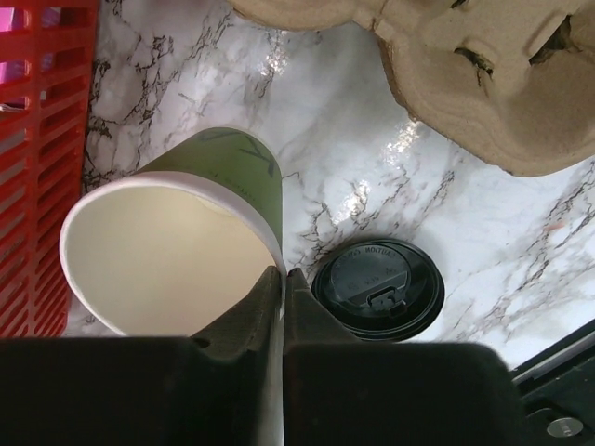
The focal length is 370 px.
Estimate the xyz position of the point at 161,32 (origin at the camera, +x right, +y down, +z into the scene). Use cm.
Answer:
(-7.6, -10.7, 19.7)

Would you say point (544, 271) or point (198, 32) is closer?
point (198, 32)

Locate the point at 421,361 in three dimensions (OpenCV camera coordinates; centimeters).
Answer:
(1.1, 1.2, 3.3)

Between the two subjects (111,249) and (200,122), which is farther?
(200,122)

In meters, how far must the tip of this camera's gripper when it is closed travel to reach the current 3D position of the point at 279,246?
0.015

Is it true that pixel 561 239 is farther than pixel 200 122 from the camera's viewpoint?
Yes

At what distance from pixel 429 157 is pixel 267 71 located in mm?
109

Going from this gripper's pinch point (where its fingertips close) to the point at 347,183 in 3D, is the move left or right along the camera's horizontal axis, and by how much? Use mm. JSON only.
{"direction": "right", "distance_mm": 37}

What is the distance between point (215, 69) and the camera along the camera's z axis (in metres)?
0.205

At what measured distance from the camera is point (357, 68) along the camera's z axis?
19.8 centimetres

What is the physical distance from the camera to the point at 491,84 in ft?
0.545

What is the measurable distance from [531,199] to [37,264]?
30.7 cm

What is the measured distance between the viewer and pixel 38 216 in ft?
0.649

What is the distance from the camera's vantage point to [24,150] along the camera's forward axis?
162 mm

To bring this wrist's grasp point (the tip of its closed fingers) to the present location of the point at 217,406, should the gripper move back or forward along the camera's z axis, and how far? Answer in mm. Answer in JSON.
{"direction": "back", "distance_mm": 101}

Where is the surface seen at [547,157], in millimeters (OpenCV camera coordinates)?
(102, -29, 149)

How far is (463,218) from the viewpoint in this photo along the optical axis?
0.241 meters

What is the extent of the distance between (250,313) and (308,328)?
0.059 ft

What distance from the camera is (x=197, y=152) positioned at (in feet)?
0.504

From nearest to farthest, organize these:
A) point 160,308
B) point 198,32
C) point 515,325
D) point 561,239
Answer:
point 160,308 < point 198,32 < point 561,239 < point 515,325

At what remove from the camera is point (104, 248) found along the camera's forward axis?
0.496 feet

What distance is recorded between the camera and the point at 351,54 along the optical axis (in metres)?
0.195

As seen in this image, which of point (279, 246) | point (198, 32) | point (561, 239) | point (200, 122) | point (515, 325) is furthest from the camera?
point (515, 325)

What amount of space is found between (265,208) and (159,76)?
123mm

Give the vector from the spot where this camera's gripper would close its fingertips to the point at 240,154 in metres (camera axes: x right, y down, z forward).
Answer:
(-0.021, -0.052, 0.016)

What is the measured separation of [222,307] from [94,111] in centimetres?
15.1
